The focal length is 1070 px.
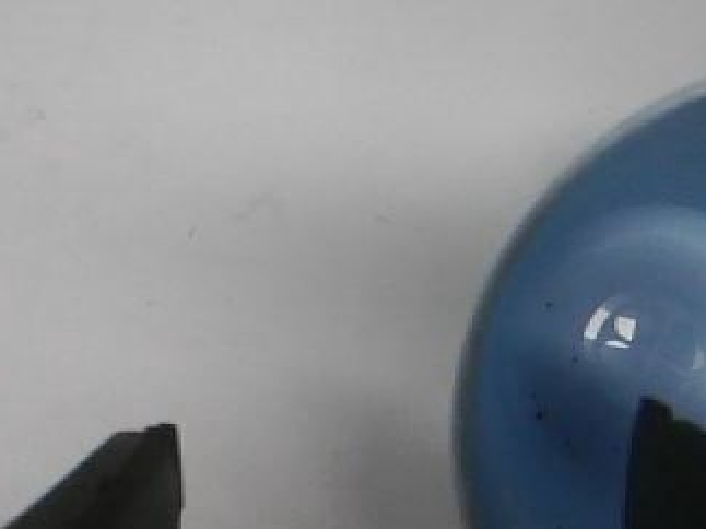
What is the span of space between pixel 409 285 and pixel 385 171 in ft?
0.068

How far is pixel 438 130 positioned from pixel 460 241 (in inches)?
0.80

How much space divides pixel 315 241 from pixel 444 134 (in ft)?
0.099

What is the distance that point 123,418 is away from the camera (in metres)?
0.194

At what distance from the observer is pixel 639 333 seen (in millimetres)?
192

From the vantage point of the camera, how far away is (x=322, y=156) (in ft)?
0.631

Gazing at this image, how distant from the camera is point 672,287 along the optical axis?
0.628 feet

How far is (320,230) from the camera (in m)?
0.193

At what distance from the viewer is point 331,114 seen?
0.192 metres

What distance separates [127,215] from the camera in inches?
7.63

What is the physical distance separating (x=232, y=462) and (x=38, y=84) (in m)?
0.076

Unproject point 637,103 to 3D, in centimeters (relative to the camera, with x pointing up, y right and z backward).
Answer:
(2.9, 5.1, -19.0)

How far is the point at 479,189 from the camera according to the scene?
0.191 meters

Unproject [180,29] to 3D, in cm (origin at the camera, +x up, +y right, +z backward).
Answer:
(4.2, -3.1, -19.3)

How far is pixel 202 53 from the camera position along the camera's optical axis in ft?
0.633

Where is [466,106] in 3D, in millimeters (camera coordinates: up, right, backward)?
(28, 20, -191)
